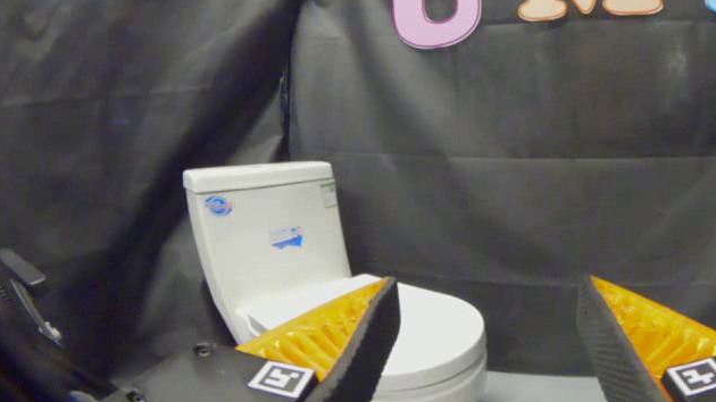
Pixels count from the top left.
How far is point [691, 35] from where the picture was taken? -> 46.4 cm
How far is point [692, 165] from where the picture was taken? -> 55.4 cm
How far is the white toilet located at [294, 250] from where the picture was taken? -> 79.4 cm
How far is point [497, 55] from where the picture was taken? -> 74.2 cm
